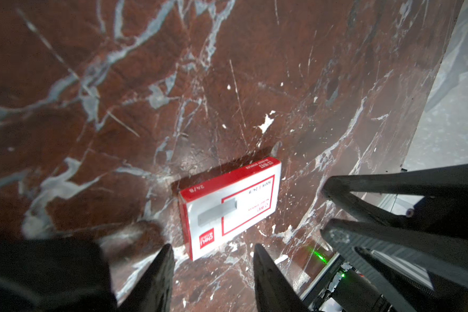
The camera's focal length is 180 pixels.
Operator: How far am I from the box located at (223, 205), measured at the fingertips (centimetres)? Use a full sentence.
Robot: Right now, the box located at (223, 205) is 2.5 cm from the gripper tips.
